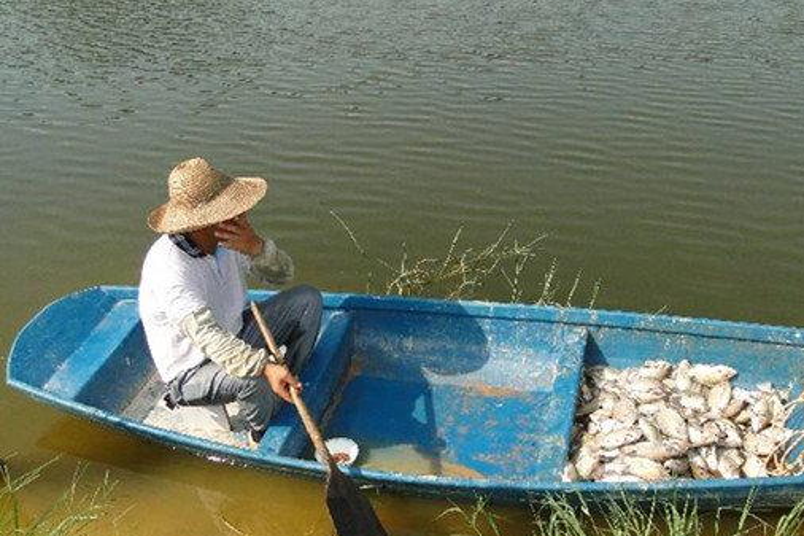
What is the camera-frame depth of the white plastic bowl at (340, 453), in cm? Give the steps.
Opposite edges: (317, 456), (359, 456)
True size across the line of sight ≈ 26.0 cm
Apparent size = 359 - 317 = 42 px
Focal length ≈ 830 px
Distance = focal length × true size / apparent size = 830 × 26.0 / 42 = 513.8 cm
